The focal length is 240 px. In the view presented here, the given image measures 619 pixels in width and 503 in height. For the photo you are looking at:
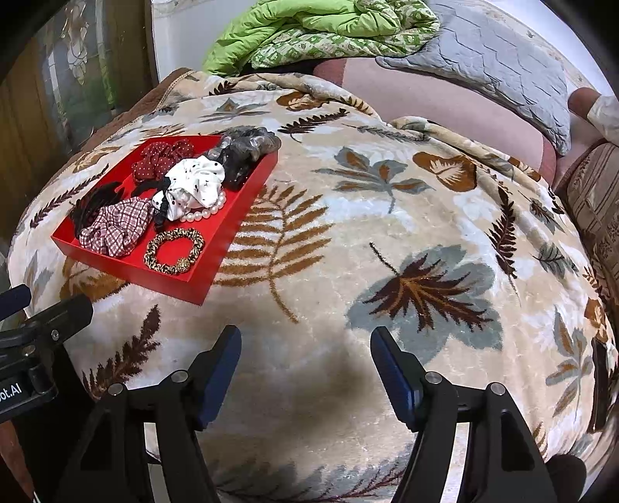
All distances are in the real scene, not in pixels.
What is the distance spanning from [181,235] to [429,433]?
9.24 inches

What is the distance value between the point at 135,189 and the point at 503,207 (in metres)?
0.562

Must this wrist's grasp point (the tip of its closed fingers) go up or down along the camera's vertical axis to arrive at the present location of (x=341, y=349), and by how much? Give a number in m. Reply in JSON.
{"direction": "down", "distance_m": 0.021}

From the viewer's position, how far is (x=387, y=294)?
190mm

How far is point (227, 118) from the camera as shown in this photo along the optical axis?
42.2cm

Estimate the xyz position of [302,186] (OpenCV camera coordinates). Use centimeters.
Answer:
(-0.3, -9.5, 27.1)

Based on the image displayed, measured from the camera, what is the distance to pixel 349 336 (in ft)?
0.541

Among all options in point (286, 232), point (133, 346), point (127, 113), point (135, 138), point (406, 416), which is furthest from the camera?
point (127, 113)

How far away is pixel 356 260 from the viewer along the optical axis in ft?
0.688

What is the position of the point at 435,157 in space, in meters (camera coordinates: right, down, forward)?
(0.248, -0.209, 0.370)

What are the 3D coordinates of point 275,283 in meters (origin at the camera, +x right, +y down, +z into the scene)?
(-0.024, 0.013, 0.187)

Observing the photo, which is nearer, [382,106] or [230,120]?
[230,120]

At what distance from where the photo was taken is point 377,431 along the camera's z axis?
124 mm

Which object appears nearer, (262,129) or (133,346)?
(133,346)

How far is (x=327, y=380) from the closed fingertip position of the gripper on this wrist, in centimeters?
4.4

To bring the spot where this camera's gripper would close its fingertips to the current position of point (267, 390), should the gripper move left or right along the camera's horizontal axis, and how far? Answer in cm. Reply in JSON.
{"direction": "left", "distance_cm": 2.5}

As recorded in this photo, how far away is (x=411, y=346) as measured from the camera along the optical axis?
0.531 feet

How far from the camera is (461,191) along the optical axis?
0.309 metres

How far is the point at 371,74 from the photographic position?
442 millimetres

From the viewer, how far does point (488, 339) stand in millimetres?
160

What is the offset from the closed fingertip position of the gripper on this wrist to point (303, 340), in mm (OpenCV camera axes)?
(-3, 15, 31)

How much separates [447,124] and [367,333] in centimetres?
59.2

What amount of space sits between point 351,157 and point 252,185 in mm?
176

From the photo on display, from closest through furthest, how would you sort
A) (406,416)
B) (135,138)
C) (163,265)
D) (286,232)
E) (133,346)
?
1. (406,416)
2. (133,346)
3. (163,265)
4. (286,232)
5. (135,138)

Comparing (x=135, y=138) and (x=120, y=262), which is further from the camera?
(x=135, y=138)

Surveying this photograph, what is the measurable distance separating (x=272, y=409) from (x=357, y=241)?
6.47 inches

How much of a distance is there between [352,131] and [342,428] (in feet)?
1.488
